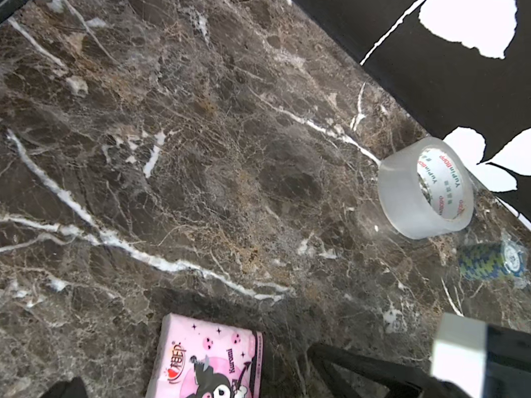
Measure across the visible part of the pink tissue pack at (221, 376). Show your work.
Physical span ≈ 7.0 cm
Opposite edges: (155, 362), (259, 385)
Apparent span = √((259 - 155)² + (385 - 362)²) = 107 px
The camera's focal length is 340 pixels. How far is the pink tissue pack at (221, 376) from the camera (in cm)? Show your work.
Depth = focal length × physical span / apparent span = 340 × 7.0 / 107 = 22.2 cm
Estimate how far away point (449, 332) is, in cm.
15.7
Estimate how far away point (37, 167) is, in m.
0.222
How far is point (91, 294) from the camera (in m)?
0.218
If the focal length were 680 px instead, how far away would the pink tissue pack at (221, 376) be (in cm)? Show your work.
Depth = focal length × physical span / apparent span = 680 × 7.0 / 107 = 44.5 cm
